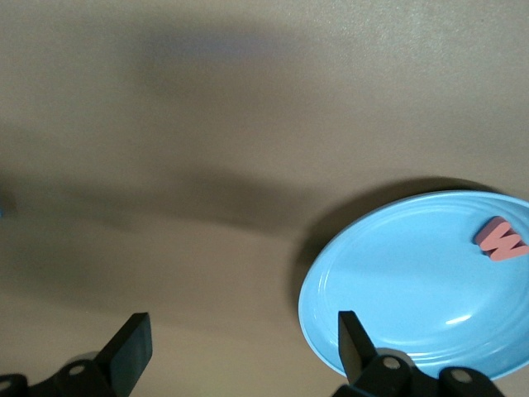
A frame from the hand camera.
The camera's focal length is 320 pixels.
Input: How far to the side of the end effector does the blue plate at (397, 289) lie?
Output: 11.6cm right
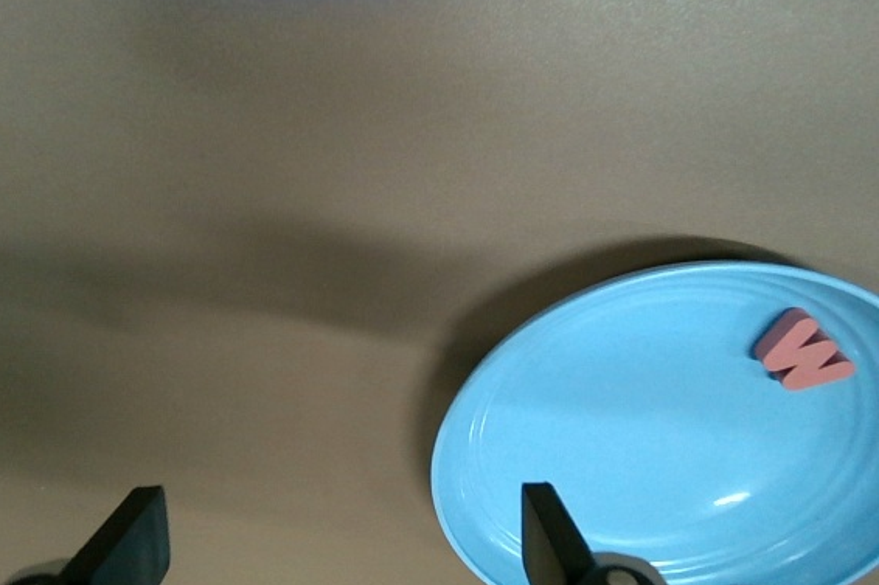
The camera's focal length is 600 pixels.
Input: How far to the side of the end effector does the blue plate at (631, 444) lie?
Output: 11.8cm right
